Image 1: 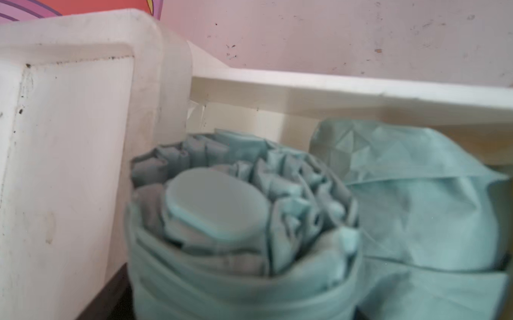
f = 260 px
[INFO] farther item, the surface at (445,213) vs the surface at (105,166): the surface at (105,166)
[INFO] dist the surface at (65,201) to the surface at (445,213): 17.9 cm
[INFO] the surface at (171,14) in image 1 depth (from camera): 44.2 cm
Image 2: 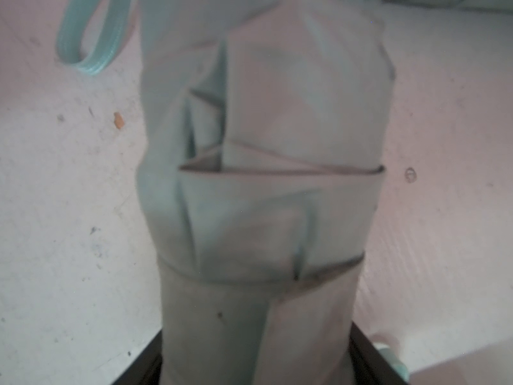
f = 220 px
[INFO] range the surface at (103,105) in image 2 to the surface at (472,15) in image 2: 15.7 cm
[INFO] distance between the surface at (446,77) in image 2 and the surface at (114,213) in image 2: 15.5 cm
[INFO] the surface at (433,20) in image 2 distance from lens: 8.6 cm
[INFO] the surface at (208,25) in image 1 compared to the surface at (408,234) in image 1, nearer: the surface at (408,234) in image 1
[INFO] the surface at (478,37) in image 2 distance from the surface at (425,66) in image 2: 2.2 cm
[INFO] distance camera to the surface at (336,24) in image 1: 31.6 cm
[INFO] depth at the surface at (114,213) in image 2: 10.0 cm
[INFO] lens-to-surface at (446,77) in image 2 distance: 8.8 cm
